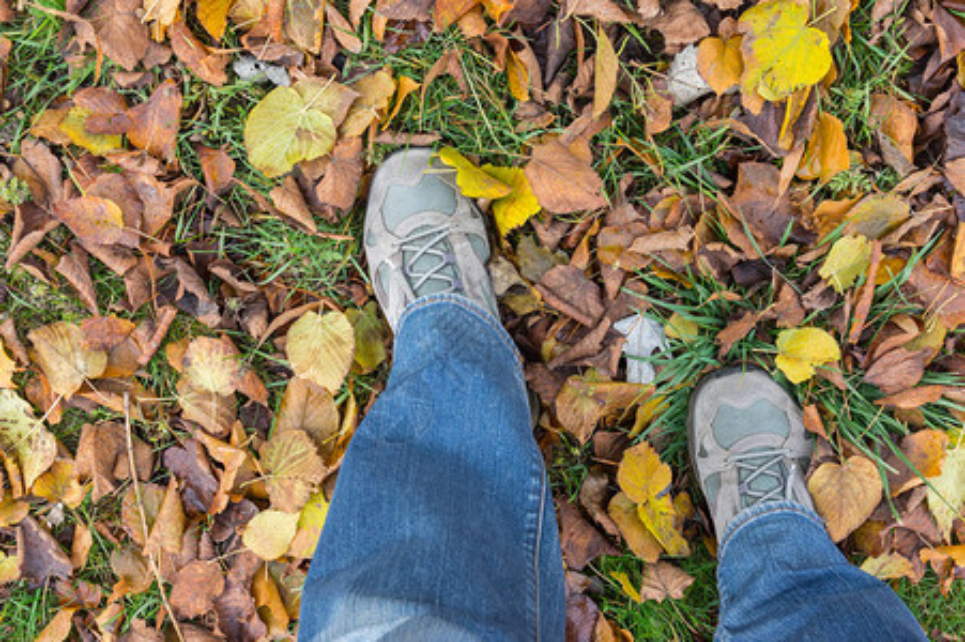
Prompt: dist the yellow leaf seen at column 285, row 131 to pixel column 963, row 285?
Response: Roughly 58.1cm in a straight line.

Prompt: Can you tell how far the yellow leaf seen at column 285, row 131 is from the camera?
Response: Its depth is about 72.7cm.

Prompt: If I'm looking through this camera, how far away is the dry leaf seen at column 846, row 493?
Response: The depth is 73.7cm.

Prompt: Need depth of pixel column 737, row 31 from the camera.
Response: Looks like 68.7cm.

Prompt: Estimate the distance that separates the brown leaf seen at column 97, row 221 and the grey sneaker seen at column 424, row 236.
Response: Roughly 28.2cm.

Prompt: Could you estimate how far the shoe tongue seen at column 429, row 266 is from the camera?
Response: 76.8cm, roughly.

